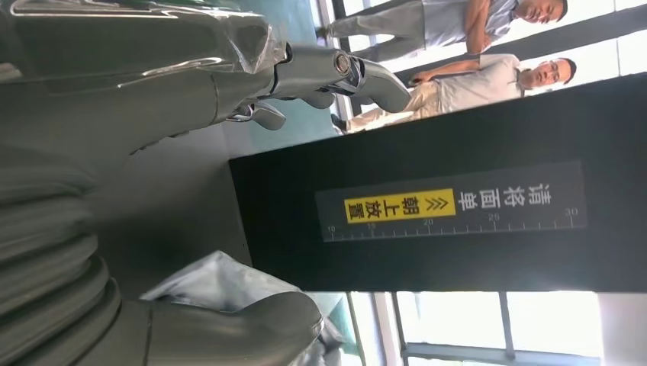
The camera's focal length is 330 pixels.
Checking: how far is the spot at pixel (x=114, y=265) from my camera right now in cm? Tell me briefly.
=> It's 22.1 cm away.
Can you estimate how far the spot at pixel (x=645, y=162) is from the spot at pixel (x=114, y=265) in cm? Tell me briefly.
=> It's about 36.0 cm.
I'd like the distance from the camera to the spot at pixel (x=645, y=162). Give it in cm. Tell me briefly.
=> 21.6 cm from the camera.
